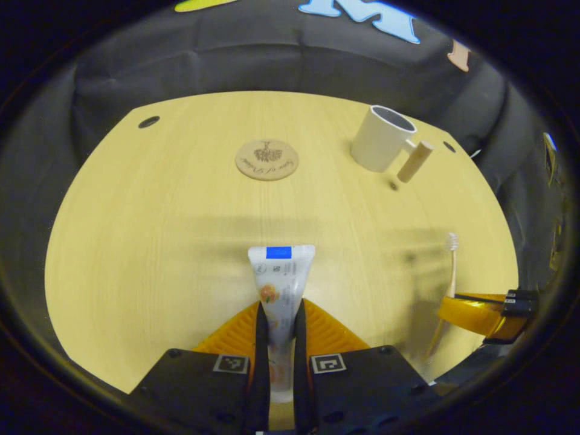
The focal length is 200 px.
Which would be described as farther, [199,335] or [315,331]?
[199,335]

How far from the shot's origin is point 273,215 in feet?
0.763

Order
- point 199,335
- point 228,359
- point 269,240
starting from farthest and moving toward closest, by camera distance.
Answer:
point 269,240, point 199,335, point 228,359

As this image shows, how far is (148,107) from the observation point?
384mm

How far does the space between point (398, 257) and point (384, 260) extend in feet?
0.082

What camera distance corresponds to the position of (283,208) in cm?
24.0

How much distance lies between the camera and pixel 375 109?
9.64 inches

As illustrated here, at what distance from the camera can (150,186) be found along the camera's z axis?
0.230m

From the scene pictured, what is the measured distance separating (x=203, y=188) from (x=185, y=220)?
5.7cm

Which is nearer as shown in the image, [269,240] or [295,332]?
[295,332]

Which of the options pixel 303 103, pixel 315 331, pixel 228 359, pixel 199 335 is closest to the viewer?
pixel 228 359

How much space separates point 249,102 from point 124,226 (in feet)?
1.378

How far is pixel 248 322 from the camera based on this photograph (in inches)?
4.09

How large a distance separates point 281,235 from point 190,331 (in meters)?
0.159

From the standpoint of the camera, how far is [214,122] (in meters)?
0.335

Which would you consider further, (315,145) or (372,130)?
(315,145)

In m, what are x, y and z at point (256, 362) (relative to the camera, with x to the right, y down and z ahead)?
(-0.014, 0.075, 0.063)

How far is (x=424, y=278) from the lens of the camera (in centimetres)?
21.2

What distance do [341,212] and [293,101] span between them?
388mm

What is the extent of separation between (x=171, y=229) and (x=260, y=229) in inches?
4.33

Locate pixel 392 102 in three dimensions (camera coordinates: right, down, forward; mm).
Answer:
(356, -442, 478)

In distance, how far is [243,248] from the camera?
204 mm

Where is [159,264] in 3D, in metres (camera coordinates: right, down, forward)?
(-0.147, 0.061, 0.176)
